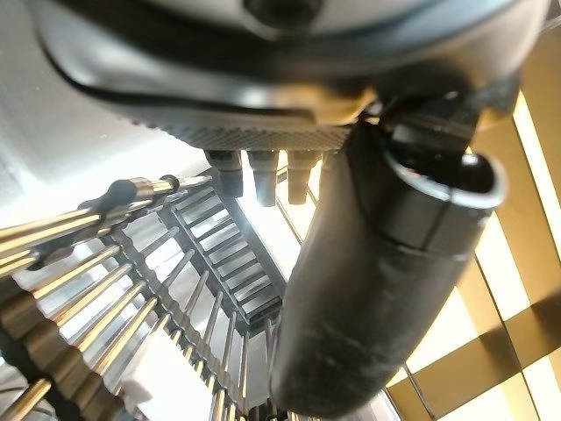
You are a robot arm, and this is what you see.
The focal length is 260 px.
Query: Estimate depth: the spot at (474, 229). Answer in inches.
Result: Depth: 1.9 in.
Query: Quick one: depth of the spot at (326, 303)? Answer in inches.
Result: It's about 2.5 in away.
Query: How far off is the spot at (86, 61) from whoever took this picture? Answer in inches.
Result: It's 1.9 in away.
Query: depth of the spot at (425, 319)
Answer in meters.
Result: I'd estimate 0.061 m.
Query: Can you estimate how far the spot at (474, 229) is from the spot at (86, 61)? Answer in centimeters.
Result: 7.7 cm or so.
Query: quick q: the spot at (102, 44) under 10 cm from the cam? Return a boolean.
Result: true
